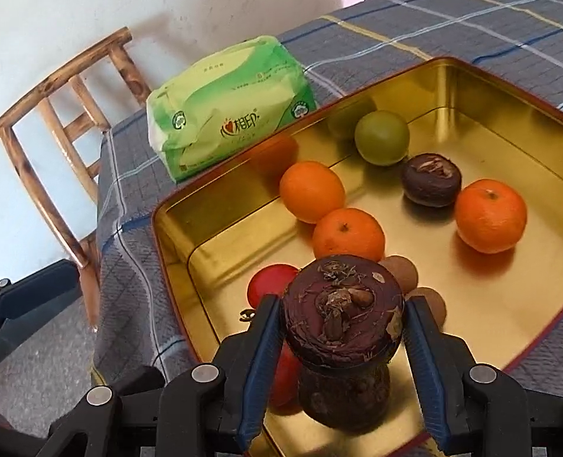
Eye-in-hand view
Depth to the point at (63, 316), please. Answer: 112.6 centimetres
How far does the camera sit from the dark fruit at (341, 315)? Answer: 10.6 centimetres
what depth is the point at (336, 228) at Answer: 18.4 centimetres
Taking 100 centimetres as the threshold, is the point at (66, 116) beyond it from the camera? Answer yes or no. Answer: no
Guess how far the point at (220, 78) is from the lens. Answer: 27.0 centimetres
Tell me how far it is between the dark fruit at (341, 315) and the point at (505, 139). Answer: 20.4 centimetres
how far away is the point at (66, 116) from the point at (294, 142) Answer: 81.6 centimetres
